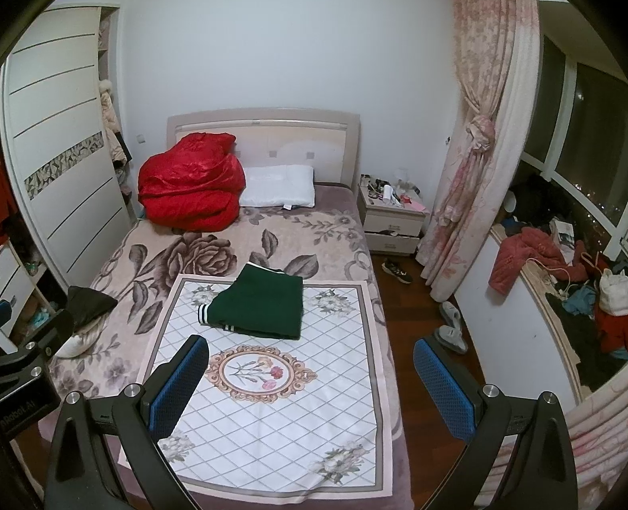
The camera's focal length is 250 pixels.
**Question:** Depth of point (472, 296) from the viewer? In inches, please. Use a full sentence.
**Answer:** In camera coordinates, point (472, 296) has a depth of 56.2 inches.

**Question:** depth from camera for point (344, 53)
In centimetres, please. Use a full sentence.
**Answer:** From where the picture was taken, point (344, 53) is about 129.2 centimetres away.

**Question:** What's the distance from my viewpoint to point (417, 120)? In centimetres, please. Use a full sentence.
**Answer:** The distance between the lens and point (417, 120) is 161.4 centimetres.

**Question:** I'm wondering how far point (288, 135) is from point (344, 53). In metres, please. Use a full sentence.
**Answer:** The distance from point (344, 53) to point (288, 135) is 0.763 metres.

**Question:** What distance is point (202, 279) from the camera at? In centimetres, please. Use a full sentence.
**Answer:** Along the camera's viewing axis, point (202, 279) is 107.7 centimetres out.

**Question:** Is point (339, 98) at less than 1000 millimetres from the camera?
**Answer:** no

